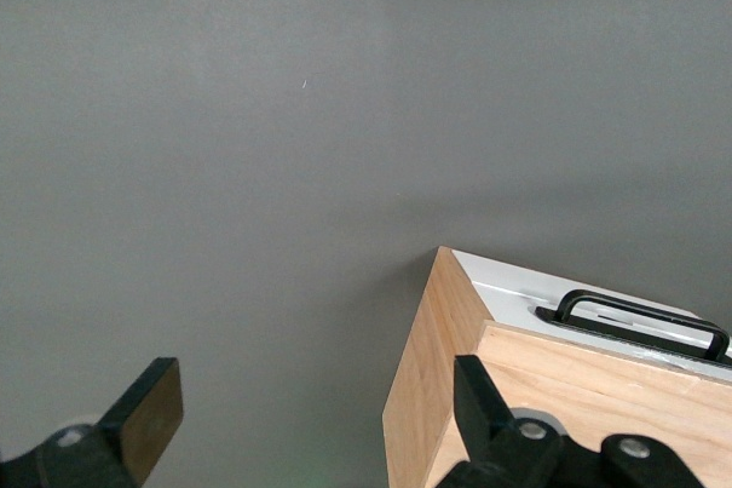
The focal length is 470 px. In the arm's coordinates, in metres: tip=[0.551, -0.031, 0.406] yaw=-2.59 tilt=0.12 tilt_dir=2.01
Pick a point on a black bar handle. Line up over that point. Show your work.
Black bar handle: pixel (696, 322)
Where the gripper would land: (344, 190)
Offset right in the picture ≈ 0.334 m
Offset up in the picture ≈ -0.108 m
Picture right, in the arm's axes = (cos(yaw), sin(yaw)) = (cos(-2.59), sin(-2.59)) = (-0.852, -0.524)
Picture up, in the arm's axes = (-sin(yaw), cos(yaw)) = (0.524, -0.852)
Move = offset right × picture right + offset up × picture up = 0.334 × (-0.852, -0.524) + (-0.108) × (0.524, -0.852) = (-0.341, -0.083) m
Goal = tip + move = (0.551, -0.031) + (-0.341, -0.083) = (0.210, -0.114) m
Distance to move = √((-0.341)² + (-0.083)²) = 0.351 m
Lined up before the move (within 0.02 m)? 0.351 ≥ 0.02, so no
